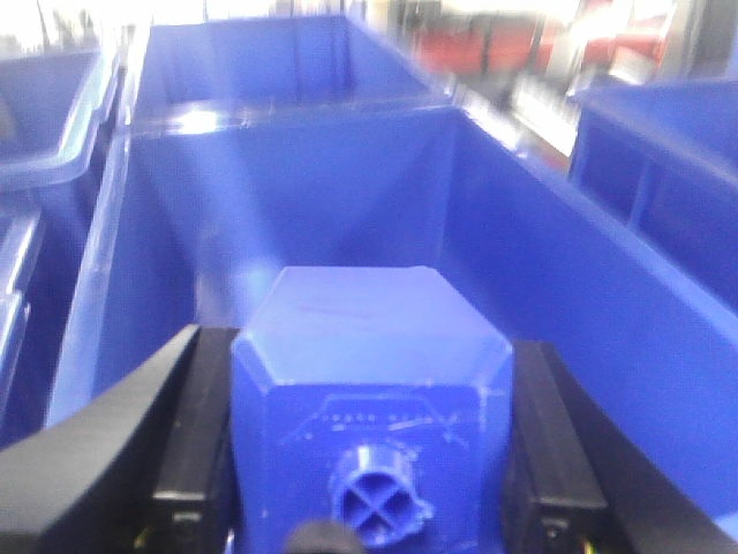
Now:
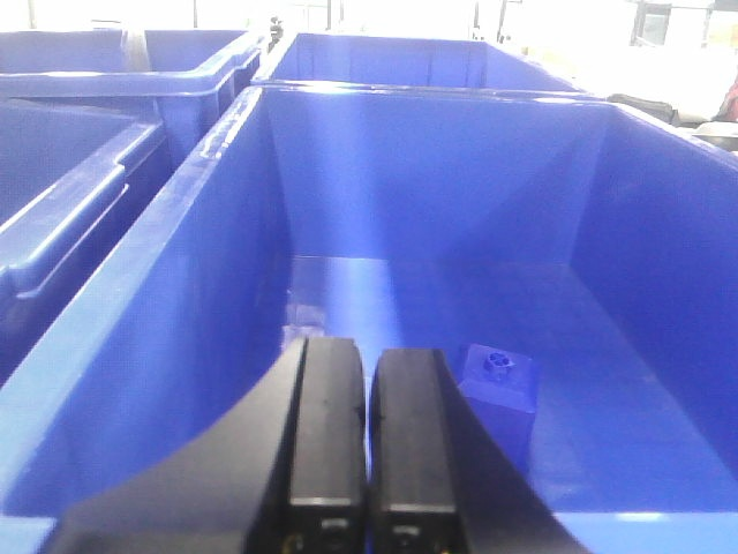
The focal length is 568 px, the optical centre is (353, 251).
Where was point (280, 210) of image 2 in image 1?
[174, 245]
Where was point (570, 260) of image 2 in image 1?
[442, 238]
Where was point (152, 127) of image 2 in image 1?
[33, 223]
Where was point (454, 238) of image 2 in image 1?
[341, 238]
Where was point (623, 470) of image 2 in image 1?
hidden
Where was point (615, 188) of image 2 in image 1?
[467, 181]
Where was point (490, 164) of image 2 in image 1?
[360, 170]
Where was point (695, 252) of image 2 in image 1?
[529, 246]
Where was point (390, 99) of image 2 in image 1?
[258, 129]
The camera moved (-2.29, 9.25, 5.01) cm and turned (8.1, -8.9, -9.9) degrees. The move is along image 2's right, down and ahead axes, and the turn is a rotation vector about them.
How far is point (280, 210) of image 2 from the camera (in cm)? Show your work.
In image 1: (174, 245)
Lens distortion: small
Without the rotation = (174, 245) rotated by (-8.1, 8.9, 9.9) degrees = (263, 302)
Parallax in y = 302 - 210 = 92 px
Pixels from centre = 302 - 251 = 51 px
Depth = (focal length * move down - pixels from centre * move ahead) / parallax = (568 * 9.25 - 51 * 5.01) / 92 = (5254 - 255.51) / 92 = 4998.49 / 92 = 54.3 cm
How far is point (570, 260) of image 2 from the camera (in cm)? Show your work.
In image 1: (442, 238)
Lens distortion: small
Without the rotation = (442, 238) rotated by (-8.1, 8.9, 9.9) degrees = (530, 344)
Parallax in y = 344 - 260 = 84 px
Pixels from centre = 344 - 251 = 93 px
Depth = (focal length * move down - pixels from centre * move ahead) / parallax = (568 * 9.25 - 93 * 5.01) / 84 = (5254 - 465.93) / 84 = 4788.07 / 84 = 57.0 cm
